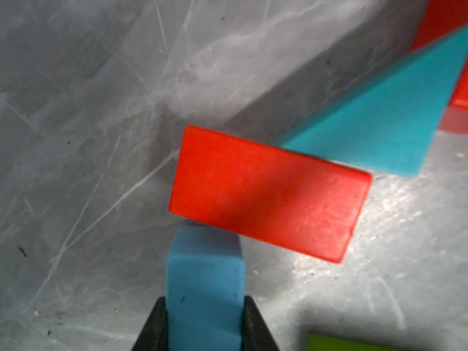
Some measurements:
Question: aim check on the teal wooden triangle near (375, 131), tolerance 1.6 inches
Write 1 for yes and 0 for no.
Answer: 0

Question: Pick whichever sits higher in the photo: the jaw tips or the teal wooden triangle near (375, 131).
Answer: the teal wooden triangle near (375, 131)

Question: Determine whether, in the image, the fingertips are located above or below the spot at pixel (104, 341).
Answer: above

